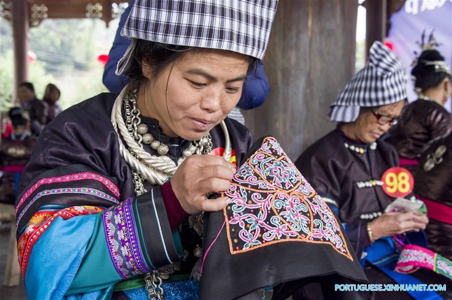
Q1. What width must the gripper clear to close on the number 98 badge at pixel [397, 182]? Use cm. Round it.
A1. 10 cm.

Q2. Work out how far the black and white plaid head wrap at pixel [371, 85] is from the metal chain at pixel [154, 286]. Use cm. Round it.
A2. 105 cm.

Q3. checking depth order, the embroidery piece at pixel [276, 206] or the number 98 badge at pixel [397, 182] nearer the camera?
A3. The embroidery piece.

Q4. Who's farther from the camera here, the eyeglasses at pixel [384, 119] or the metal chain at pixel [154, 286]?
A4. The eyeglasses.

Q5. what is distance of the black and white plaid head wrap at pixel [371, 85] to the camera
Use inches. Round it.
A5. 86 in.

